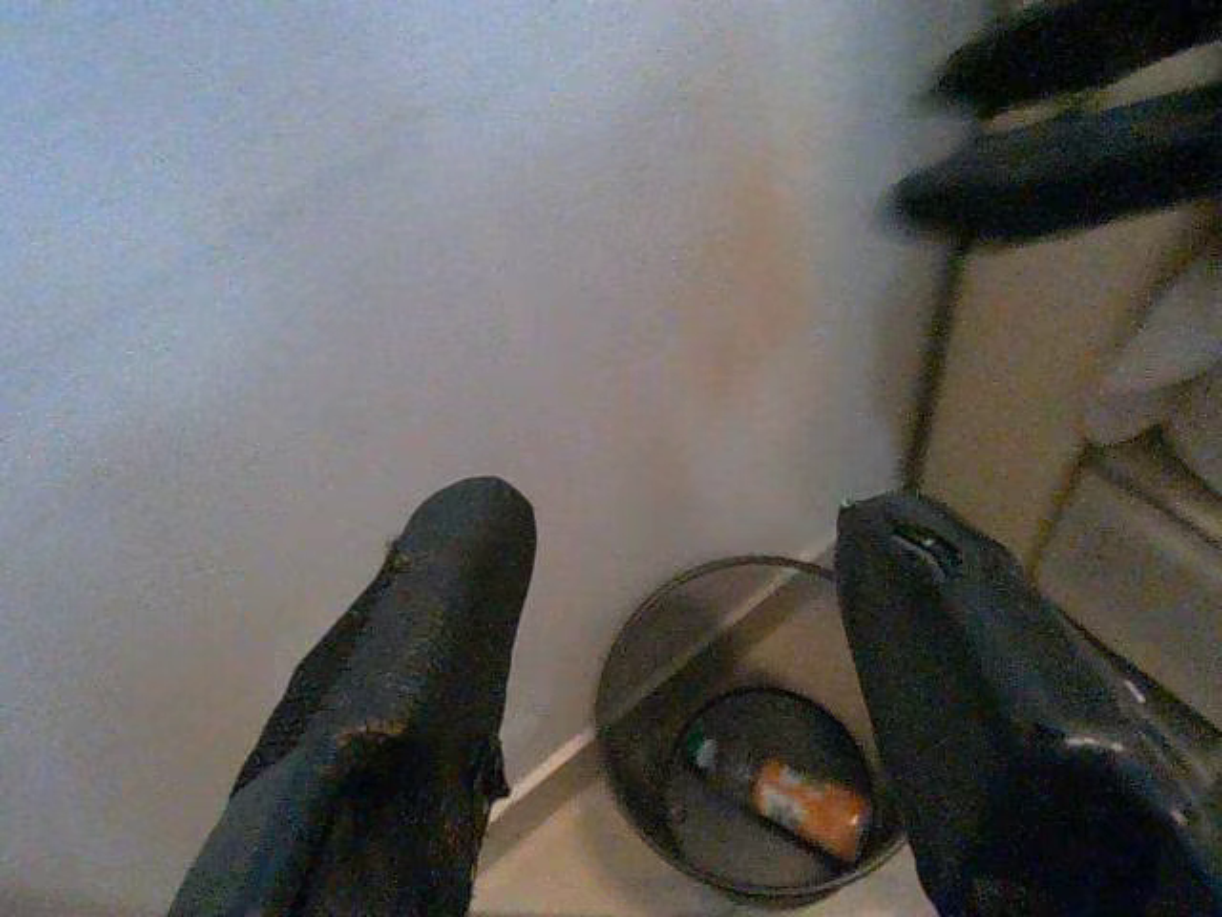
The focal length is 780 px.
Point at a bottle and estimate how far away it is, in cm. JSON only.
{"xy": [816, 810], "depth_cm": 65.6}
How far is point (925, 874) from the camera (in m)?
0.07
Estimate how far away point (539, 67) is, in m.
0.30
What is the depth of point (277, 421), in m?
0.32
